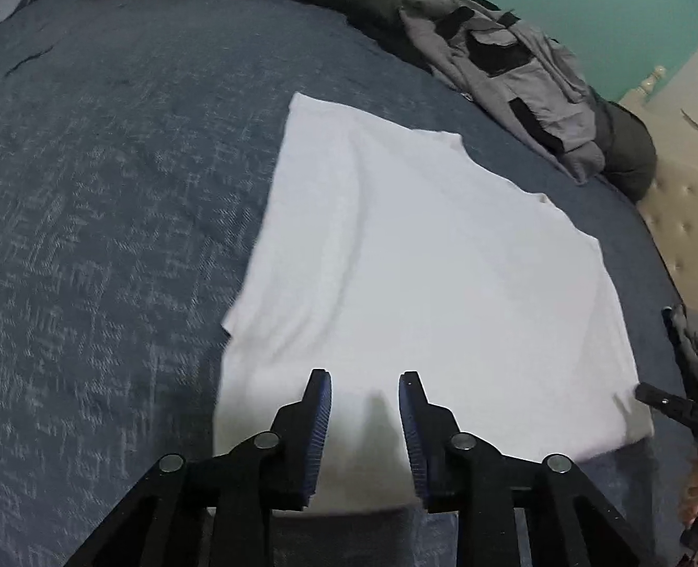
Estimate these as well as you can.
Figure out whether the spot at (441, 471) or the spot at (492, 76) is nearer the camera.
The spot at (441, 471)

Nearer to camera: the spot at (454, 318), or the spot at (255, 419)?
The spot at (255, 419)

what is distance of the spot at (444, 427) to the camera
Report lengths in meters.
0.083 m

The spot at (99, 288) vs the spot at (426, 470): is the first one nearer the camera? True or false?
False

